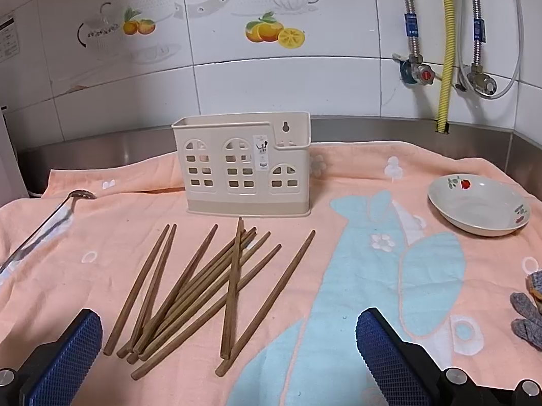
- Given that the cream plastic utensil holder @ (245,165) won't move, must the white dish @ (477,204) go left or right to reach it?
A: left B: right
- A: left
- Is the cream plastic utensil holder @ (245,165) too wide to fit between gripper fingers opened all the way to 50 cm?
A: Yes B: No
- B: No
